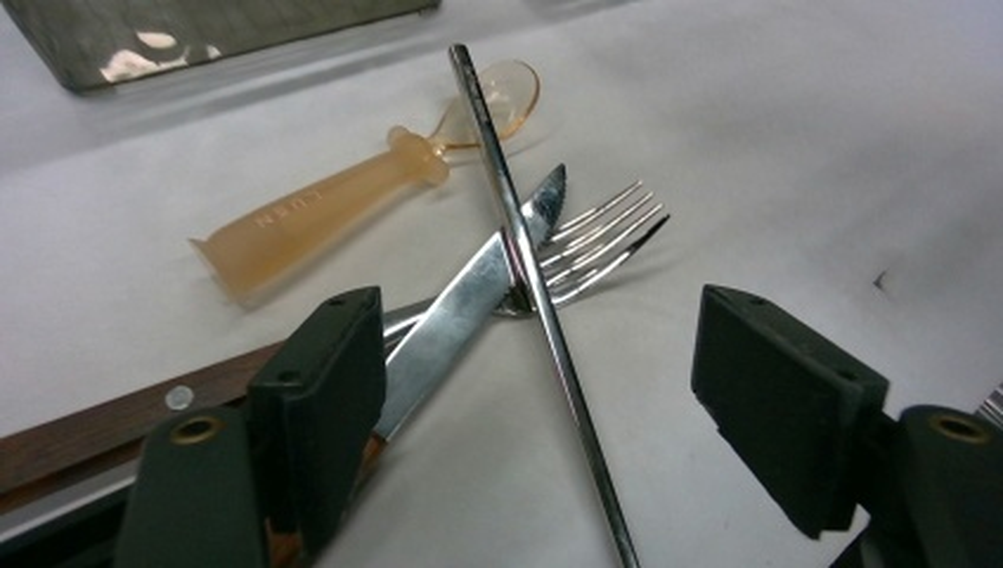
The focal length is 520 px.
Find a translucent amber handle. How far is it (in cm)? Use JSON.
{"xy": [282, 230], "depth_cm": 14.4}
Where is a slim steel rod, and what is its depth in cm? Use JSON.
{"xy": [523, 263], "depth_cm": 15.7}
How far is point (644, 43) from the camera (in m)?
0.24
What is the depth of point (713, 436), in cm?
14.4
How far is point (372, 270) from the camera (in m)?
0.16
